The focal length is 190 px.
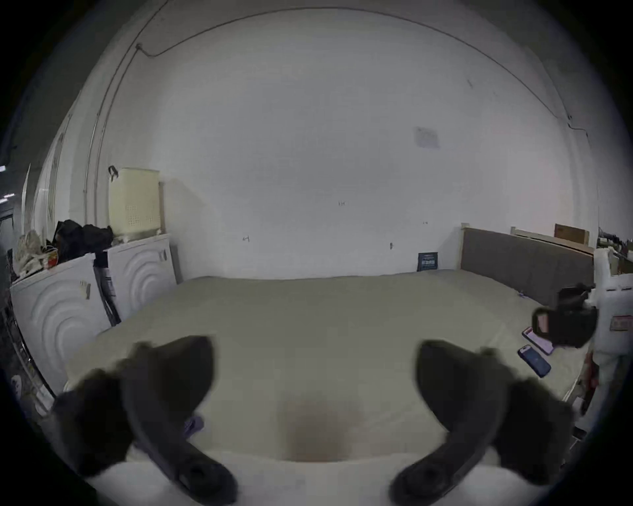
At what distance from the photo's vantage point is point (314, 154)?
3.563 ft

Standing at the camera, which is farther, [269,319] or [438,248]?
[438,248]

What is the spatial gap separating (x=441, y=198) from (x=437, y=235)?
277 mm

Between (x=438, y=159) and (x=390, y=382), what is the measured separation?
143.2 centimetres

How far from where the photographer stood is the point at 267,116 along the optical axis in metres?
1.02

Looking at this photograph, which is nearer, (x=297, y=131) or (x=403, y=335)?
(x=403, y=335)

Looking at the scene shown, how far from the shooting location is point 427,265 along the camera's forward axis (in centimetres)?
123.3

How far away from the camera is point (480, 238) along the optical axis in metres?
0.93

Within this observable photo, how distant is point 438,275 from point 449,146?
100.6 centimetres

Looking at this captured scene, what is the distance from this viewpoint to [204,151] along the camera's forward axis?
3.475 ft

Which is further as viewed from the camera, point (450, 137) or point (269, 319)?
point (450, 137)

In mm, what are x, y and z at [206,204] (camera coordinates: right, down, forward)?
(-781, -349, 1146)

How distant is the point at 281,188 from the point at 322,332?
0.90 m

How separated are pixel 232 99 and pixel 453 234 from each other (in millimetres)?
1957

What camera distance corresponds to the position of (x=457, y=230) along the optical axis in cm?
118.8

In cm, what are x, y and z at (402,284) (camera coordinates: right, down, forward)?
(47.7, 17.3, 96.9)

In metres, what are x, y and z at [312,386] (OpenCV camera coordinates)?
(-0.012, 0.316, 0.374)

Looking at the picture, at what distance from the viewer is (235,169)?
1097 millimetres

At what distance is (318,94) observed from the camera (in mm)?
985

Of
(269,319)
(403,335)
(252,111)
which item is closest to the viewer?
(403,335)

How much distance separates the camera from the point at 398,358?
0.44 metres

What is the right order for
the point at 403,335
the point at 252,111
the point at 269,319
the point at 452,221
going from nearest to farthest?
the point at 403,335 → the point at 269,319 → the point at 252,111 → the point at 452,221

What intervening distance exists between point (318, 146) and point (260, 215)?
0.59m
